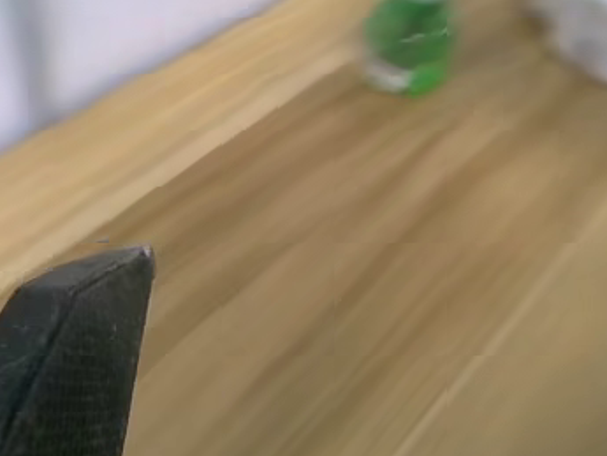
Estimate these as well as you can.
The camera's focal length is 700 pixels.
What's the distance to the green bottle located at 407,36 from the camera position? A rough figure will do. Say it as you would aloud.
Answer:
thirty-three centimetres
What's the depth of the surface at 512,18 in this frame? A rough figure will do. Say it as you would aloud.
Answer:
forty centimetres
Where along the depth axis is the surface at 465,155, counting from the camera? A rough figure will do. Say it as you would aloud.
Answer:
thirty-three centimetres
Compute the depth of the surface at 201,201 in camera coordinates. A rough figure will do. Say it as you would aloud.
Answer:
thirty centimetres
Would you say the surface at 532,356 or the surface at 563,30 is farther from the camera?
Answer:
the surface at 563,30
